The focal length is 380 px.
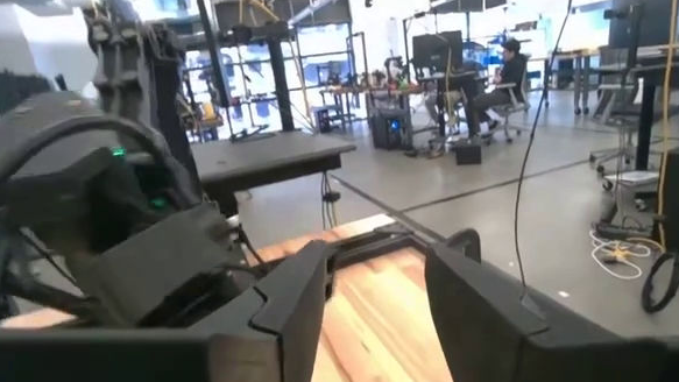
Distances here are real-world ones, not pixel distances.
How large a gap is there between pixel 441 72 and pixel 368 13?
149.6 cm

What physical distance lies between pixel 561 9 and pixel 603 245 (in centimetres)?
393.0

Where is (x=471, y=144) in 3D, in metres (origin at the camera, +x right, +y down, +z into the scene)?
(1.479, -0.517, 4.202)

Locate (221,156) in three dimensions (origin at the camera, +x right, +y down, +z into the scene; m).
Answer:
(-0.337, -0.099, 1.091)

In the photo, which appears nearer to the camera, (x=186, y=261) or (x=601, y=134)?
(x=186, y=261)

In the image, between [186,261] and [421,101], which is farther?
[421,101]

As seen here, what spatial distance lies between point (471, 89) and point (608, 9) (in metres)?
2.077

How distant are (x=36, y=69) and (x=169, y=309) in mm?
5830

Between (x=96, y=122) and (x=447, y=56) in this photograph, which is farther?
(x=447, y=56)

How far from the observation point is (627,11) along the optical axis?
2.317 meters

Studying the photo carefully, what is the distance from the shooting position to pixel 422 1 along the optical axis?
501.2 centimetres

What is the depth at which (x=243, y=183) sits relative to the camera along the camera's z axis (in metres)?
0.937

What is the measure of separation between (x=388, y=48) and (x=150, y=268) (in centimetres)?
550.1

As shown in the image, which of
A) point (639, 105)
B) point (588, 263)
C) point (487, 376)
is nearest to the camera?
point (487, 376)

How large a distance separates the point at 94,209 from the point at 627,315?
206.1 cm

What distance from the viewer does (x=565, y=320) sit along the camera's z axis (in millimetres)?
62

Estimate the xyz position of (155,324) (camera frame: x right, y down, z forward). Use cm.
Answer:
(-8.9, 6.5, 18.4)

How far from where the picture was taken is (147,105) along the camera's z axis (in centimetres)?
32.9

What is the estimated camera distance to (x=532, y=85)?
16.488ft

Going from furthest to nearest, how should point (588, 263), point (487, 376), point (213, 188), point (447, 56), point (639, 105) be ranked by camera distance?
point (447, 56)
point (639, 105)
point (588, 263)
point (213, 188)
point (487, 376)

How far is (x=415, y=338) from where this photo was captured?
0.488m

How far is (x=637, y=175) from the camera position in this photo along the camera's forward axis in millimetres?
2762

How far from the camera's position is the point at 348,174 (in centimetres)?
436.0
